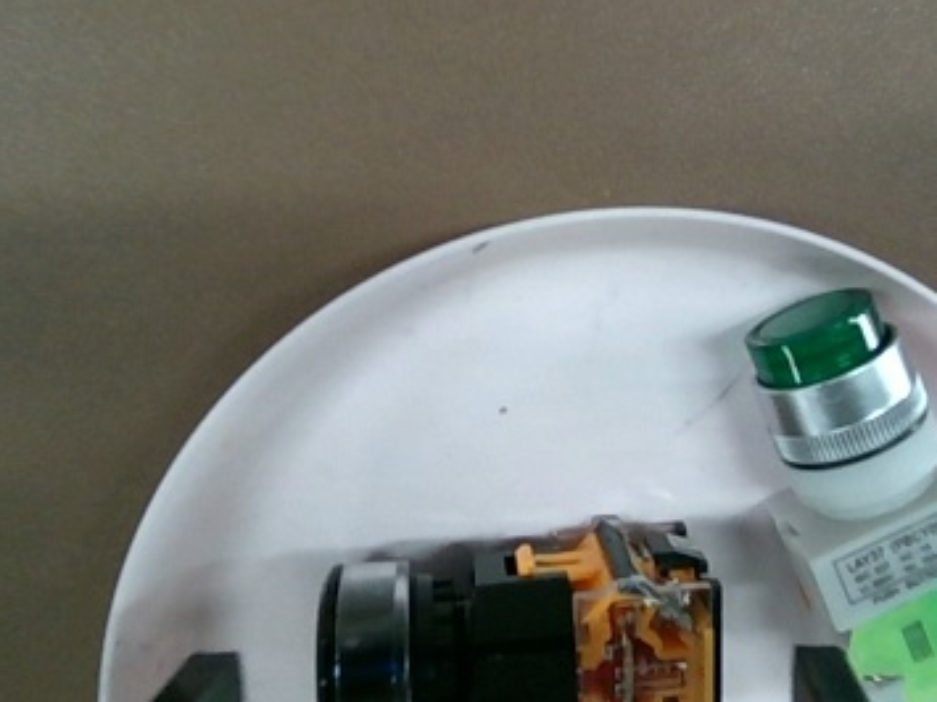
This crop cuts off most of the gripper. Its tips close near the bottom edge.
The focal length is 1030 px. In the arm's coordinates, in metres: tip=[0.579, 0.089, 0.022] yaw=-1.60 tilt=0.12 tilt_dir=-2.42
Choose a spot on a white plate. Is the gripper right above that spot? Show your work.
White plate: pixel (534, 376)
Where the gripper would land: (521, 672)
Error right in the picture ≈ 0.005 m
Error up in the picture ≈ 0.042 m
Picture right, in the arm's axes = (cos(yaw), sin(yaw)) = (cos(-1.60), sin(-1.60)) = (-0.029, -1.000)
Picture up, in the arm's axes = (-sin(yaw), cos(yaw)) = (1.000, -0.029)
Move = error right × picture right + error up × picture up = 0.005 × (-0.029, -1.000) + 0.042 × (1.000, -0.029) = (0.042, -0.006) m
Target = tip + move = (0.579, 0.089) + (0.042, -0.006) = (0.621, 0.083) m
Distance to move = √(0.042² + (-0.006)²) = 0.042 m
Lined up (within 0.02 m)? 0.042 ≥ 0.02, so no
